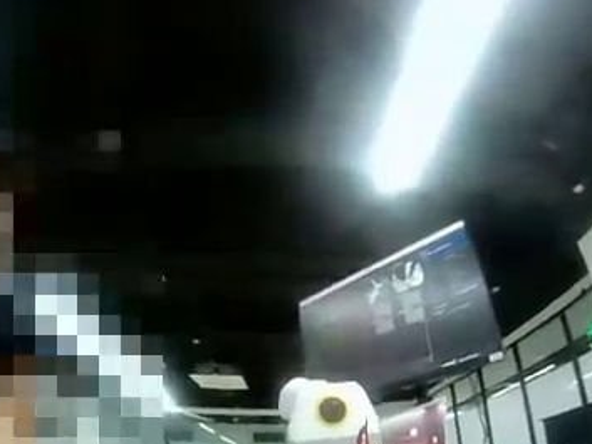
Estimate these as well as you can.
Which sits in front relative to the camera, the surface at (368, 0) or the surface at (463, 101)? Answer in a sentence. Of the surface at (368, 0) and the surface at (463, 101), the camera is closer to the surface at (368, 0).
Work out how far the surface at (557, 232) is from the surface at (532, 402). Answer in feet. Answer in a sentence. The 3D distance between the surface at (557, 232) and the surface at (532, 402) comes to 7.8 feet.
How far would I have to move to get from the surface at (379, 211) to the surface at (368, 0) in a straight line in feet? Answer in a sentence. The distance of the surface at (379, 211) from the surface at (368, 0) is about 4.7 feet.
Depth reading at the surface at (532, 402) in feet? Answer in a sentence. The camera is separated from the surface at (532, 402) by 10.3 feet.
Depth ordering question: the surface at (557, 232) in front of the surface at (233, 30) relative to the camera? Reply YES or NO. NO
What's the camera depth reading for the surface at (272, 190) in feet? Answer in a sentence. The surface at (272, 190) lies at roughly 7.6 feet from the camera.
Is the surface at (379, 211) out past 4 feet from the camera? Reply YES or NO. YES
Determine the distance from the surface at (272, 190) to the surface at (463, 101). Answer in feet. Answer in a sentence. The surface at (463, 101) lies at a distance from the surface at (272, 190) of about 4.2 feet.
